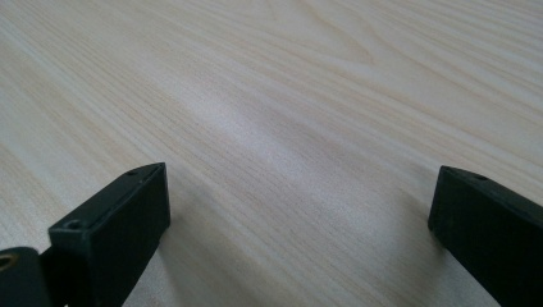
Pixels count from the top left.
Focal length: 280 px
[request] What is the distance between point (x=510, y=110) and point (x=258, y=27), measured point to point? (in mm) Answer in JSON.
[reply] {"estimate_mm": 123}
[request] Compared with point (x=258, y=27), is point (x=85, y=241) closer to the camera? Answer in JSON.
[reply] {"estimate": true}
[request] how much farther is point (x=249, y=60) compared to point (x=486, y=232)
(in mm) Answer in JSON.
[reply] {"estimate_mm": 69}
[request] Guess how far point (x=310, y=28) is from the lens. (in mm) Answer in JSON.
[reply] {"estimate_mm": 144}
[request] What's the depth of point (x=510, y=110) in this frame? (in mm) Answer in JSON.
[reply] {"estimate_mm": 120}
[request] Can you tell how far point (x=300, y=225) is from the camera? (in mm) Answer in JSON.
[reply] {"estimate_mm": 97}
